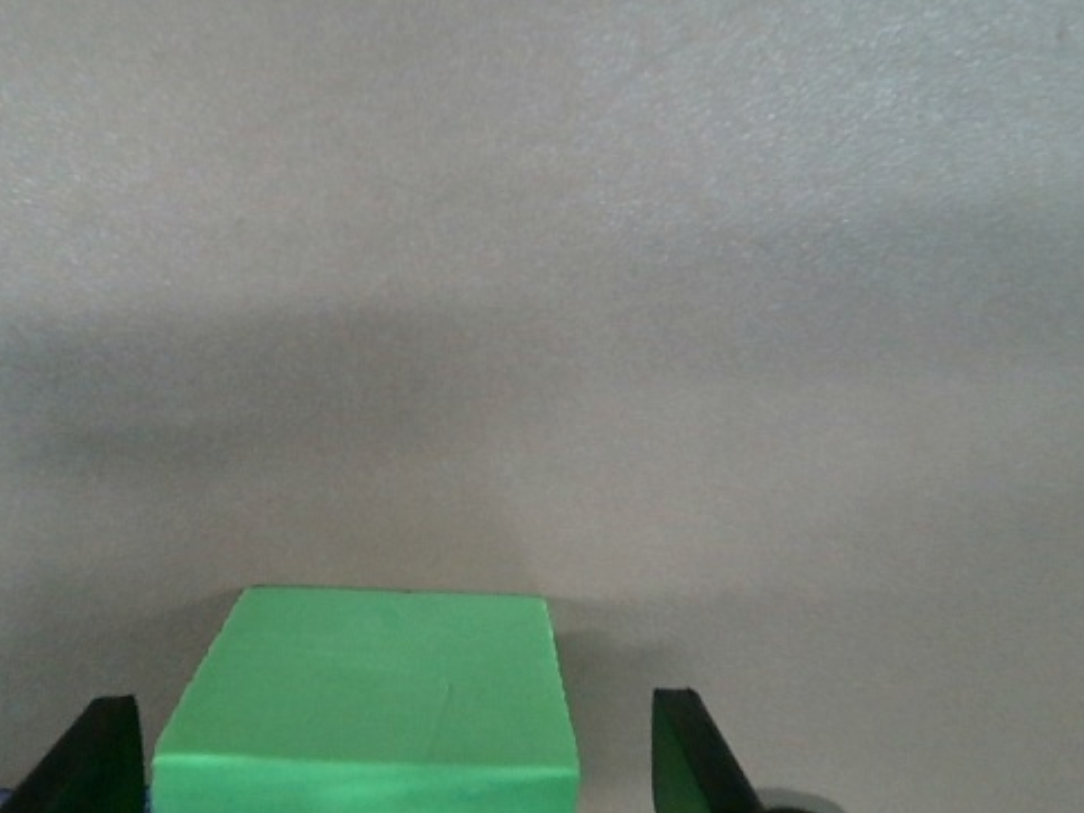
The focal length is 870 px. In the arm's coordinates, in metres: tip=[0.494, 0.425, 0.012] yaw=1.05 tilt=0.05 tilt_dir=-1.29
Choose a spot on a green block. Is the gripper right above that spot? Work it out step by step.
Green block: pixel (366, 760)
Going straight down, the gripper lands at: (398, 708)
Offset right in the picture ≈ 0.001 m
Offset up in the picture ≈ 0.019 m, after correcting for the viewing angle (in raw pixels, the point is below the landing spot)
Picture right, in the arm's axes = (cos(yaw), sin(yaw)) = (cos(1.05), sin(1.05)) = (0.498, 0.867)
Picture up, in the arm's axes = (-sin(yaw), cos(yaw)) = (-0.867, 0.498)
Move = offset right * picture right + offset up * picture up = 0.001 * (0.498, 0.867) + 0.019 * (-0.867, 0.498) = (-0.016, 0.010) m
New position = tip + move = (0.494, 0.425) + (-0.016, 0.010) = (0.478, 0.435) m
Distance to move = sqrt((-0.016)^2 + 0.010^2) = 0.019 m
Lined up (within 0.02 m)? 0.019 < 0.02, so yes
